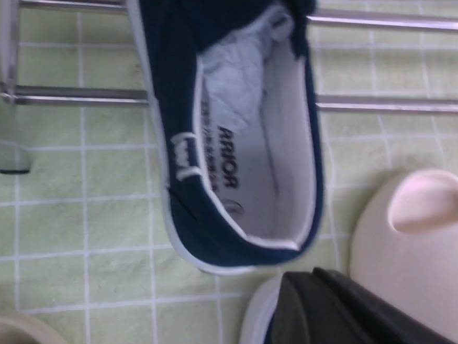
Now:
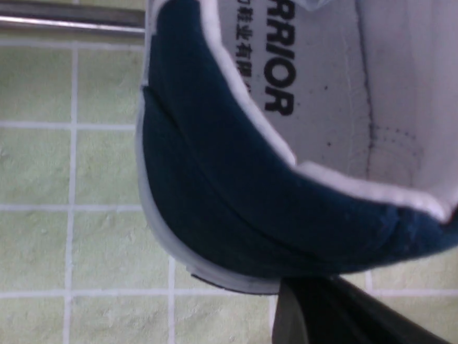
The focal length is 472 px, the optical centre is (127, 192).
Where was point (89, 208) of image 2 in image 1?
[95, 199]
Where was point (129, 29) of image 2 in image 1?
[125, 100]
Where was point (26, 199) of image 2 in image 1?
[54, 195]
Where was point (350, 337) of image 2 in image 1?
on the gripper
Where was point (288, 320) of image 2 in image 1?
on the gripper
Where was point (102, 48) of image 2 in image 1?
hidden
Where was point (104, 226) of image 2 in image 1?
[106, 209]
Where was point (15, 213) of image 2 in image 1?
[48, 204]
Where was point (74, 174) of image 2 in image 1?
[84, 177]
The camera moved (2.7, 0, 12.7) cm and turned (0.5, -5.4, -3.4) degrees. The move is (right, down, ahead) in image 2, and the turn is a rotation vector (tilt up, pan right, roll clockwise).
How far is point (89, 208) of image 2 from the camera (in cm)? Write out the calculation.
Same point in image 1: (95, 199)
Lens distortion: small
Without the rotation = (95, 199) rotated by (-0.5, 5.4, 3.4) degrees = (139, 203)
Parallax in x = 139 - 89 = 50 px
Pixels from centre = 139 - 127 = 12 px
Depth = (focal length * move right - pixels from centre * move ahead) / parallax = (472 * 2.7 - 12 * 12.7) / 50 = (1274.4 - 152.4) / 50 = 1122 / 50 = 22.4 cm
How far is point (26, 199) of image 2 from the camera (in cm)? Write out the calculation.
Same point in image 1: (54, 195)
Lens distortion: small
Without the rotation = (54, 195) rotated by (-0.5, 5.4, 3.4) degrees = (99, 196)
Parallax in x = 99 - 26 = 73 px
Pixels from centre = 99 - 127 = -28 px
Depth = (focal length * move right - pixels from centre * move ahead) / parallax = (472 * 2.7 - (-28) * 12.7) / 73 = (1274.4 - (-355.6)) / 73 = 1630 / 73 = 22.3 cm
